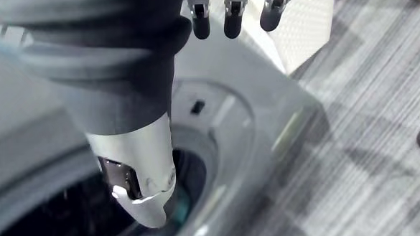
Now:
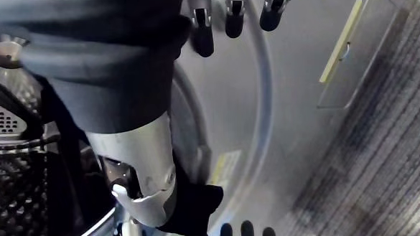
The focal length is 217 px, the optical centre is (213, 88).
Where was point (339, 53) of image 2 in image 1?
[284, 136]
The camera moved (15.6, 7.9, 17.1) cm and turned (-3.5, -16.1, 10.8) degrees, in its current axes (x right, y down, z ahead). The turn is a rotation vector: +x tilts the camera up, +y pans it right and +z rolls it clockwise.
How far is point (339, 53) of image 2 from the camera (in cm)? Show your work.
Match in image 1: (284, 136)
Lens distortion: small
Without the rotation = (284, 136) rotated by (3.5, 16.1, -10.8) degrees = (367, 106)
Parallax in y = 106 − 53 = 53 px
Pixels from centre = 106 − 88 = 18 px
Depth = (focal length × move down − pixels from centre × move ahead) ÷ parallax = (217 × 7.9 − 18 × 17.1) ÷ 53 = (1714.3 − 307.8) ÷ 53 = 1406.5 ÷ 53 = 26.5 cm
